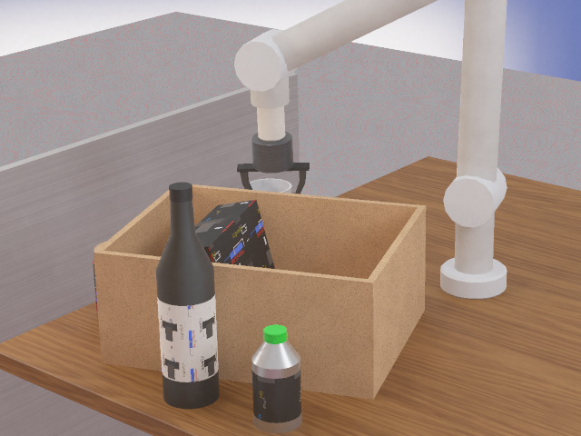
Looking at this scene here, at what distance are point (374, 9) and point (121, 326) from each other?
0.597 meters

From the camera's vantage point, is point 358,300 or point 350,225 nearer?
point 358,300

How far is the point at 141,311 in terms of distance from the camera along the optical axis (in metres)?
1.965

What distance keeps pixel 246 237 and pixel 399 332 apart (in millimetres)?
266

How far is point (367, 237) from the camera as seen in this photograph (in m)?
2.140

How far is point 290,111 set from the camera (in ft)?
10.022

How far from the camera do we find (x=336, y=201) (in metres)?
2.135

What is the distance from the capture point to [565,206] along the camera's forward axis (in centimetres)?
257.2

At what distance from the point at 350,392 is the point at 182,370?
0.229 metres

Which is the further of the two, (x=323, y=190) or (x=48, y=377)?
(x=323, y=190)

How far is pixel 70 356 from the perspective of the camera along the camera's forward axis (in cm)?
204.0

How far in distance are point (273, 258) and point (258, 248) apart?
0.311ft

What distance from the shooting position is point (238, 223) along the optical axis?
2057mm

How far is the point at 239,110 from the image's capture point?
292.4cm

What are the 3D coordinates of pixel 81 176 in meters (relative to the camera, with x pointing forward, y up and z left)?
(2.622, 0.076, 0.387)

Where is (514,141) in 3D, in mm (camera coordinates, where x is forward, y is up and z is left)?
(5903, 320, -933)

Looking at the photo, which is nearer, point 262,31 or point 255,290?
point 255,290
